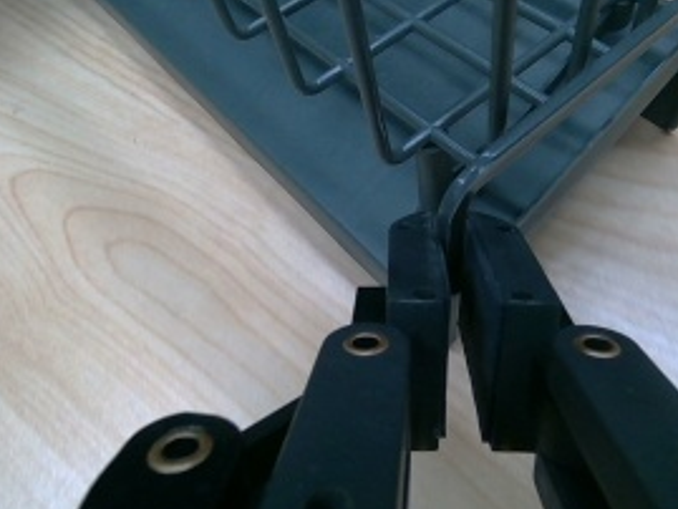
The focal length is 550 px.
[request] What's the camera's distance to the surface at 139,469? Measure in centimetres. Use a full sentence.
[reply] The surface at 139,469 appears at a camera distance of 5.8 centimetres.
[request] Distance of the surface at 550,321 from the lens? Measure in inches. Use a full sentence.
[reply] From the lens, the surface at 550,321 is about 2.7 inches away.
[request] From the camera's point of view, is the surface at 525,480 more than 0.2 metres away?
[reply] nope
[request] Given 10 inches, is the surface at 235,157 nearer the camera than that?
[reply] yep
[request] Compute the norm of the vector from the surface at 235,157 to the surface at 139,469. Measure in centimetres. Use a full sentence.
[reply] The real-world distance between the surface at 235,157 and the surface at 139,469 is approximately 13.1 centimetres.
